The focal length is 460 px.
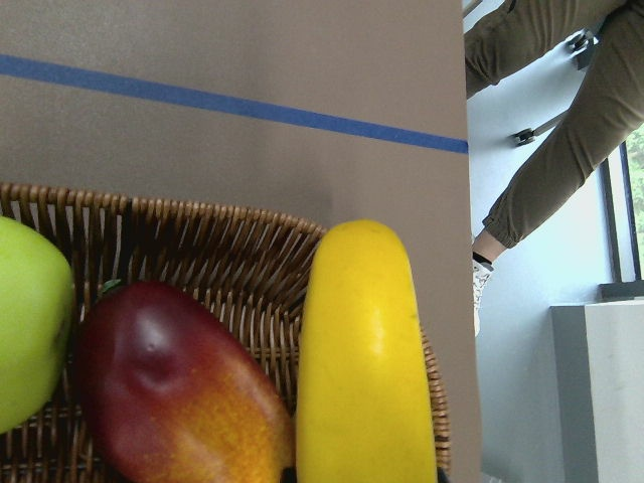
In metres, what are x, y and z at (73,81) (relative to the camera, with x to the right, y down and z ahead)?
(-0.124, -0.079, 0.231)

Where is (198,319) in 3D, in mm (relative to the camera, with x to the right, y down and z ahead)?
(-50, 32, 187)

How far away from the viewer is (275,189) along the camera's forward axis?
0.266 meters

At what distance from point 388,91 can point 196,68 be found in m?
0.124

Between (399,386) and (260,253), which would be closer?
(399,386)

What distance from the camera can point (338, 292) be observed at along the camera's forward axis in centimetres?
13.8

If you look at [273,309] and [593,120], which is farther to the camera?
[593,120]

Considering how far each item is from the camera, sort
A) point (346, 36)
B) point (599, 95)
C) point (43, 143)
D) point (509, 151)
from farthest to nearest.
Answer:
point (509, 151)
point (599, 95)
point (346, 36)
point (43, 143)

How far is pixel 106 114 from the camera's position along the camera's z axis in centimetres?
23.5

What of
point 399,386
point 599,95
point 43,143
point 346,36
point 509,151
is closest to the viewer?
point 399,386

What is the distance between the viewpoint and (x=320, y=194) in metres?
0.277

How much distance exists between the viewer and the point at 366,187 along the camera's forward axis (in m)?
0.291

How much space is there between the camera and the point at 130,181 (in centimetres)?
23.5

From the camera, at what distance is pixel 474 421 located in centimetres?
30.1

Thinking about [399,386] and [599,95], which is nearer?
[399,386]

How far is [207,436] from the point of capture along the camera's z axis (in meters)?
0.169

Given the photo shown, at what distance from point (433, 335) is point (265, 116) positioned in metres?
0.171

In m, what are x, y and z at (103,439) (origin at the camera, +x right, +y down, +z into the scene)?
(-0.080, 0.073, 0.169)

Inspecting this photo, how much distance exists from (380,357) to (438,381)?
12.9 cm

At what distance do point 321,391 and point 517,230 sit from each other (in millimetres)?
1190

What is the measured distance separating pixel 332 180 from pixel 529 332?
1.303 m

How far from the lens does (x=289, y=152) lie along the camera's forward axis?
27.3cm

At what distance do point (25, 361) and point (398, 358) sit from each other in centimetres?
11.7
